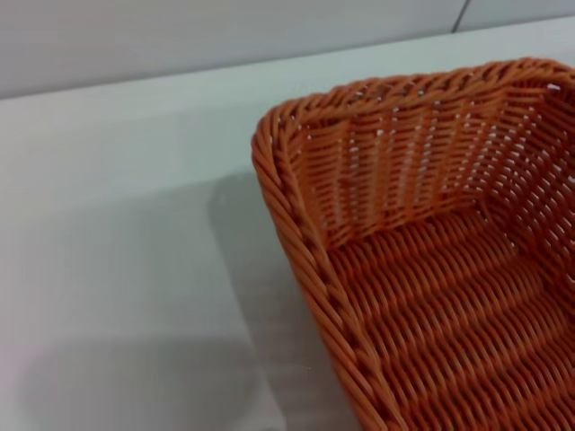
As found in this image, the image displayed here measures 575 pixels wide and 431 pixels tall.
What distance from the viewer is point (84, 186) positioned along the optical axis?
309 millimetres

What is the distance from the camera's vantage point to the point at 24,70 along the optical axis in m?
0.32

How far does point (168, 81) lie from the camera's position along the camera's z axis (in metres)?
0.37

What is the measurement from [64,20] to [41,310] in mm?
160

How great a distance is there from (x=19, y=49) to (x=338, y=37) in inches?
8.50

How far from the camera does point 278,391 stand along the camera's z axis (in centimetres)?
27.8

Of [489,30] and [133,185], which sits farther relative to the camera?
[489,30]

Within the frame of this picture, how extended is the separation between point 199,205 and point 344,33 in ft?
0.60

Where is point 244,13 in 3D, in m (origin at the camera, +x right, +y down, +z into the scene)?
(-0.024, -0.132, 0.354)

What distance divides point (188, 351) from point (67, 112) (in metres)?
0.17

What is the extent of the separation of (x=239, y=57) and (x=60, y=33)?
0.387 feet

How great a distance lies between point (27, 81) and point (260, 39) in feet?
0.49

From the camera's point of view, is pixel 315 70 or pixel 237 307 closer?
pixel 237 307

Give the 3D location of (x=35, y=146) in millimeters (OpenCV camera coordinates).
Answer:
(-142, -41, 320)

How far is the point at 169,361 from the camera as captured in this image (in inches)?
10.85

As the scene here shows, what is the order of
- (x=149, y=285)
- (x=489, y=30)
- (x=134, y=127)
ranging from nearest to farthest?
(x=149, y=285) → (x=134, y=127) → (x=489, y=30)

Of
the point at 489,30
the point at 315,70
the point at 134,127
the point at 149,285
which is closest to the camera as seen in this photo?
the point at 149,285

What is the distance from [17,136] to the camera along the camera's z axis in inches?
12.68

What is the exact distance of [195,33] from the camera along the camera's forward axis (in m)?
0.35

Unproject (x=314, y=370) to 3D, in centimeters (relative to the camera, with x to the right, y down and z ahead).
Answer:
(1.7, 8.0, 28.7)

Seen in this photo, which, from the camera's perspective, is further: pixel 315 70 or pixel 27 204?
pixel 315 70

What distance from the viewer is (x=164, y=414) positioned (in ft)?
0.86

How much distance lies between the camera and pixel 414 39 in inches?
17.53
